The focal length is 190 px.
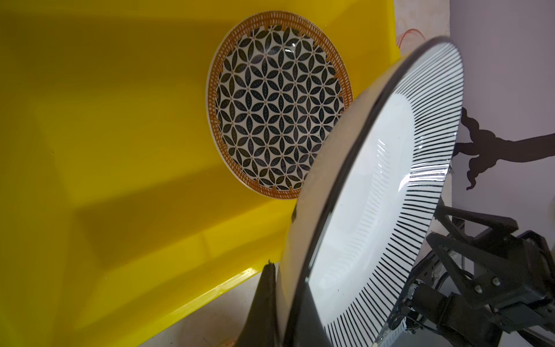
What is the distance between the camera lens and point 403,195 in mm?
183

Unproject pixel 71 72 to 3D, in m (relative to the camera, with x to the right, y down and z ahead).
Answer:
(-0.178, -0.075, 0.166)

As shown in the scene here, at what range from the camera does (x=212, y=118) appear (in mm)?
190

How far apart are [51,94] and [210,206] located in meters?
0.16

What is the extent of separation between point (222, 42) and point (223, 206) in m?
0.17

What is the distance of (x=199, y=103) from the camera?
215 millimetres

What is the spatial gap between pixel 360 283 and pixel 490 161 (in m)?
0.65

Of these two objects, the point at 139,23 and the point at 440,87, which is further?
the point at 139,23

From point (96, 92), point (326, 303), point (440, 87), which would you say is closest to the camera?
point (440, 87)

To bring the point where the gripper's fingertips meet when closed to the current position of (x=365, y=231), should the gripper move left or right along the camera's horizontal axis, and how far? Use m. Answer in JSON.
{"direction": "right", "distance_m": 0.076}

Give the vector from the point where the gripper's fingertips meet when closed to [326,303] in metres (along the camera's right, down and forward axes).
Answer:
(0.037, 0.048, 0.057)

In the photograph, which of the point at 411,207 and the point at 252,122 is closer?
the point at 411,207

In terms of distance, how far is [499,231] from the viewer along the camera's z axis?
0.787 ft

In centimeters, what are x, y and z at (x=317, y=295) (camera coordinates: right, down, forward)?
(2.7, 8.8, 14.2)

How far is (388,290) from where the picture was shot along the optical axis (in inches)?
7.05

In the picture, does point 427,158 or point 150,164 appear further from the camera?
point 150,164

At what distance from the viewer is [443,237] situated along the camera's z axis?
0.756 feet

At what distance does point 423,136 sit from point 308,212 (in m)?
0.14

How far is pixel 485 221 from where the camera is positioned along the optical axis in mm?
246

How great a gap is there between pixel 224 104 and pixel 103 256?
7.17 inches

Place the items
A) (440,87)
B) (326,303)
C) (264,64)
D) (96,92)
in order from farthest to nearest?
(264,64) > (96,92) > (326,303) > (440,87)

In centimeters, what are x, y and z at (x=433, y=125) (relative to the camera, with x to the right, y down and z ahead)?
(11.8, -3.0, 15.0)

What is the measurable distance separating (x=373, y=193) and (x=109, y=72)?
25.4 cm

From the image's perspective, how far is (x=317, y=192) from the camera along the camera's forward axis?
67 millimetres

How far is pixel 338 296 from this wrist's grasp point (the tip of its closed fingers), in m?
0.10

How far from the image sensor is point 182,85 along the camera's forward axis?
0.21 m

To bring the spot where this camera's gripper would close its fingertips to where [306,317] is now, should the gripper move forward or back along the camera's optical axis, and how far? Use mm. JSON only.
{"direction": "back", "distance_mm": 32}
